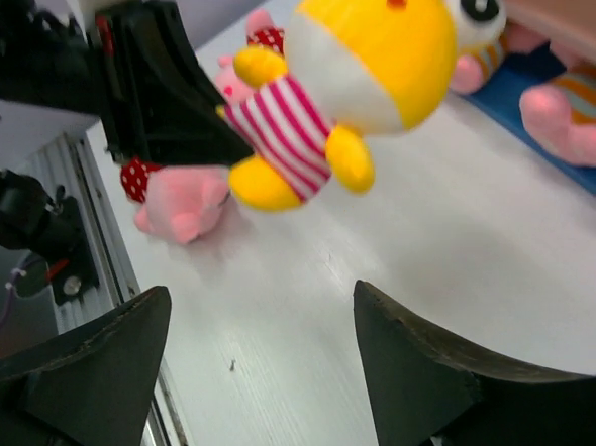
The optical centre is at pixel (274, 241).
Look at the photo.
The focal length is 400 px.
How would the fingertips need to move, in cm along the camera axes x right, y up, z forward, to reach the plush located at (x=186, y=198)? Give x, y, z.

-9.8, 6.9, 31.6

